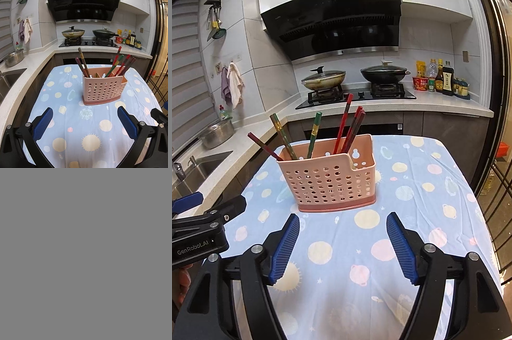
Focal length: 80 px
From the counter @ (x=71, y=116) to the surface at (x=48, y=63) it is 56.3 cm.
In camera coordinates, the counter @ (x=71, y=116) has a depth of 29.4 cm.
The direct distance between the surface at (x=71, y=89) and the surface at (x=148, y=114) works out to 41.9 cm.
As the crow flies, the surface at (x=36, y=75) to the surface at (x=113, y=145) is 56.8 cm.
